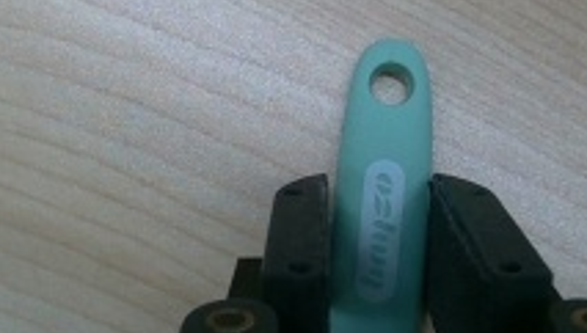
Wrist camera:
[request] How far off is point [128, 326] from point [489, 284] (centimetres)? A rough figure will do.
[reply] 7 centimetres
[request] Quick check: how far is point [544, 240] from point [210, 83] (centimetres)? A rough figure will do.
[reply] 7 centimetres
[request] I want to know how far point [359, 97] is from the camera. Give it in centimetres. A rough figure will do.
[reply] 10 centimetres
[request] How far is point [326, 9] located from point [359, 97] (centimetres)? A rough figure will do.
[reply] 3 centimetres
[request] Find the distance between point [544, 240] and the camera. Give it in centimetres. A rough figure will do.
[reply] 11 centimetres
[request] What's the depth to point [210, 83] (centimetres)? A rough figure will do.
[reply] 12 centimetres
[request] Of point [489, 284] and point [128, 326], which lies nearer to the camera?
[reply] Point [489, 284]
